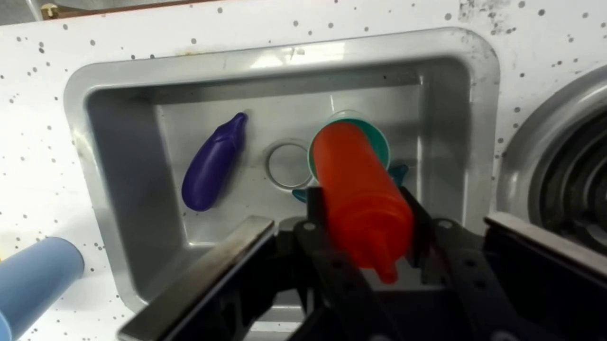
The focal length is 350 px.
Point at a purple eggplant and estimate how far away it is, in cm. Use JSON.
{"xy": [213, 163], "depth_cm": 27.6}
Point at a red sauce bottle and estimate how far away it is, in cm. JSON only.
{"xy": [362, 184], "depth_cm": 14.4}
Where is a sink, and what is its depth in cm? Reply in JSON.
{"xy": [284, 58], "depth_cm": 19.1}
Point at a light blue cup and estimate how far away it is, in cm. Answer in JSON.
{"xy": [38, 284], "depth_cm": 22.3}
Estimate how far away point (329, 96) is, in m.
0.268
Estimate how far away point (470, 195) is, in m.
0.202
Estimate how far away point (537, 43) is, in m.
0.174
